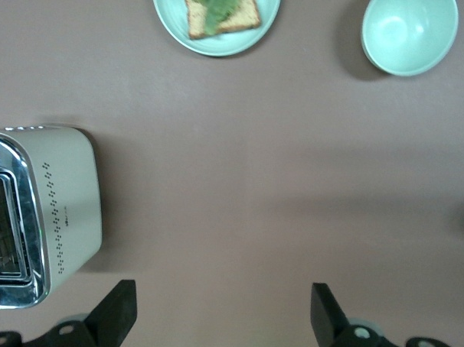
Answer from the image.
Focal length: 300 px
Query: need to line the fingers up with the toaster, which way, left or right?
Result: left
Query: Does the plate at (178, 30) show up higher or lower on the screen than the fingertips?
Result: higher
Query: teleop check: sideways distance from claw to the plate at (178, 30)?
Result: left by 9.4 centimeters
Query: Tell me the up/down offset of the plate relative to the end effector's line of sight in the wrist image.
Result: up by 28.5 centimeters
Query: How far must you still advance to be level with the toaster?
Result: 24.0 centimeters
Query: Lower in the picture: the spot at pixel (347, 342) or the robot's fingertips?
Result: the spot at pixel (347, 342)
